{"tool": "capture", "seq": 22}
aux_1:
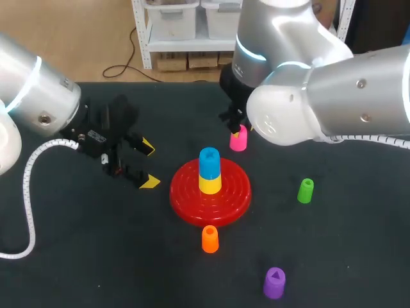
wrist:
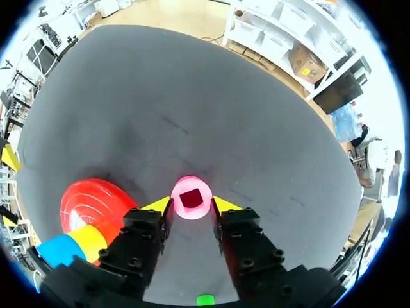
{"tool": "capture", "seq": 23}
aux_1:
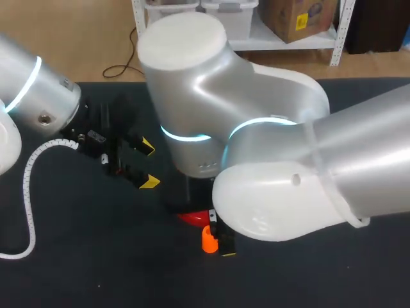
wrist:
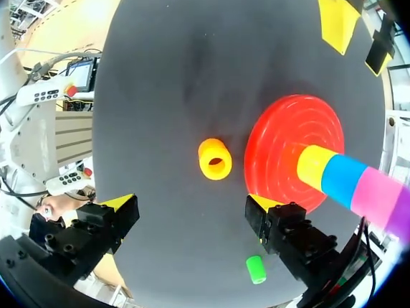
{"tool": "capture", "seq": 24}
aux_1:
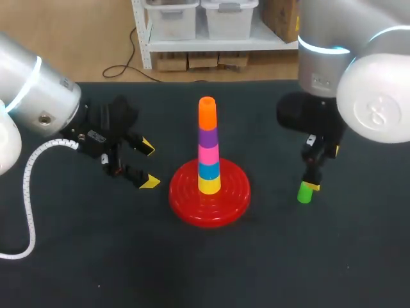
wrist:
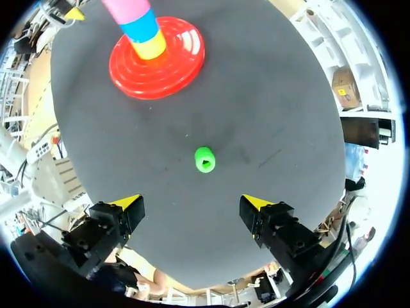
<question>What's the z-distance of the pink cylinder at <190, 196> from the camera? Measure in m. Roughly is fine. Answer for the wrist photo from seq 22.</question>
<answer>0.10</answer>
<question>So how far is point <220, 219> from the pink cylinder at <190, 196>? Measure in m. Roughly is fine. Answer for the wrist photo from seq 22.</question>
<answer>0.03</answer>
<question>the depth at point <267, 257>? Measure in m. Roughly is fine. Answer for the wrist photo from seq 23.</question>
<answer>0.22</answer>
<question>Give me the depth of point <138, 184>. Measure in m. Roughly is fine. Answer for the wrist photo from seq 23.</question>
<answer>0.19</answer>
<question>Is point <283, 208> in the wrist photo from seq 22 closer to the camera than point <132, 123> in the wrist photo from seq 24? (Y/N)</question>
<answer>Y</answer>
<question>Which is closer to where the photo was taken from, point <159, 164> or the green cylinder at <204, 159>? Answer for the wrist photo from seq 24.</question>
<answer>green cylinder at <204, 159></answer>
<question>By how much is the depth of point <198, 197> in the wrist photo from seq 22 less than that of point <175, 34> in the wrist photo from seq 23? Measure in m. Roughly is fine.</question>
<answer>0.05</answer>
